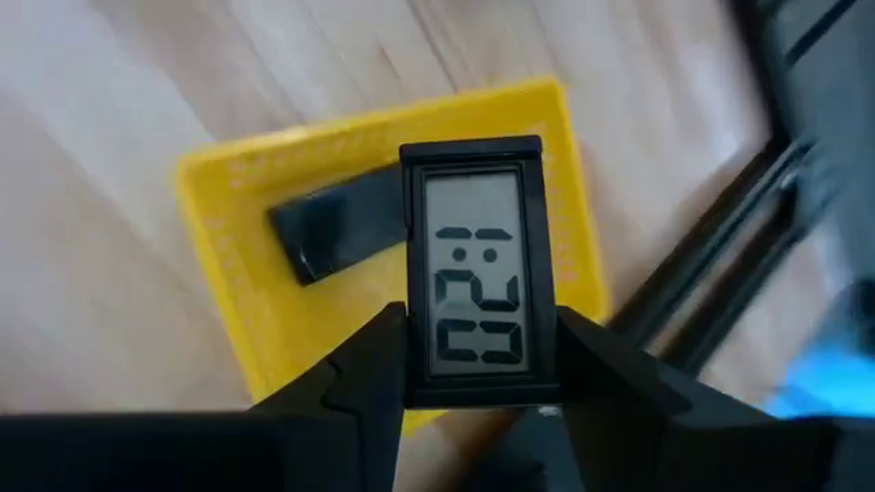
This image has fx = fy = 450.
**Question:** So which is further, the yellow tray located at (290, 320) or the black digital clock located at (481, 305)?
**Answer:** The yellow tray

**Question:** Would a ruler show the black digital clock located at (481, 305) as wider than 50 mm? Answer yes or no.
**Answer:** No

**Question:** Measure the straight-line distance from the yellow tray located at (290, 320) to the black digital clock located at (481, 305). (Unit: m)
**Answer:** 0.124 m

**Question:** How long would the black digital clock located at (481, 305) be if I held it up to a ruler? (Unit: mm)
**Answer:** 56 mm

